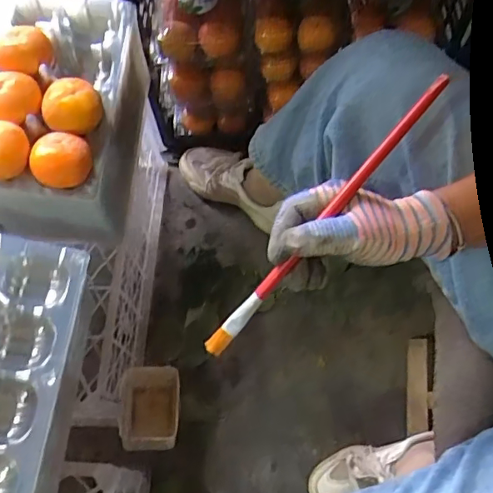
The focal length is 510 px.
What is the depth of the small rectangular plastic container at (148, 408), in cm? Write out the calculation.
Opposite edges: (148, 366), (148, 450)
True size across the line of sight ~ 11.1 cm
Size in pixels = 450 - 366 = 84 px
Depth = focal length * true size / size in pixels = 510 * 11.1 / 84 = 67.4 cm
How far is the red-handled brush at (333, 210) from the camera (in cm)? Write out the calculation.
Opposite edges: (448, 79), (209, 352)
True size across the line of sight ~ 27.5 cm
Size in pixels = sqrt((448 - 209)**2 + (352 - 79)**2) = 363 px
Depth = focal length * true size / size in pixels = 510 * 27.5 / 363 = 38.6 cm
